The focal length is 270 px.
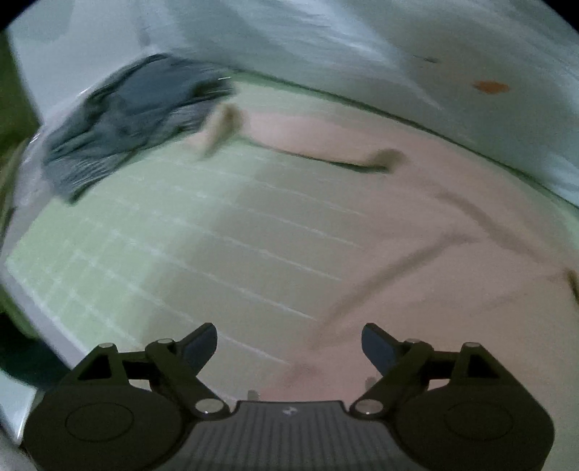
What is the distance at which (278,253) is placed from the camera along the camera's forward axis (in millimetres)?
276

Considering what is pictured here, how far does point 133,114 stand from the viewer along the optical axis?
1.108ft

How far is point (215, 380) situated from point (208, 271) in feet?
0.356

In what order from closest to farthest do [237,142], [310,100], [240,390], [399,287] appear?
[240,390], [399,287], [237,142], [310,100]

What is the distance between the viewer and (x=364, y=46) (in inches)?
13.79

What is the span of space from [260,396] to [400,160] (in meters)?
0.374

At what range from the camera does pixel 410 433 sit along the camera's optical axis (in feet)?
0.154

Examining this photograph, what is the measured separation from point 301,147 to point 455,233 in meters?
0.249

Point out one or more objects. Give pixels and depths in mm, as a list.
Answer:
- green grid-patterned bed sheet [144,253]: 269 mm

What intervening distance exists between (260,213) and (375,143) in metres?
0.242

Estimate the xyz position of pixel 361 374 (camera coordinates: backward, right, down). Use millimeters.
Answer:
(-215, 60, 97)

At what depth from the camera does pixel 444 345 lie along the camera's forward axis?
0.227 m

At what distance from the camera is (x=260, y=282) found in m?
0.259

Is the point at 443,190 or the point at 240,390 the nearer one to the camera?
the point at 240,390

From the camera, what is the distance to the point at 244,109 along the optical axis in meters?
0.441

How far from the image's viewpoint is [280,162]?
354 millimetres

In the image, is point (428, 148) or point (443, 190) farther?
point (428, 148)

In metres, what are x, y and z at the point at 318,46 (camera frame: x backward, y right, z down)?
(-0.380, 0.050, -0.401)
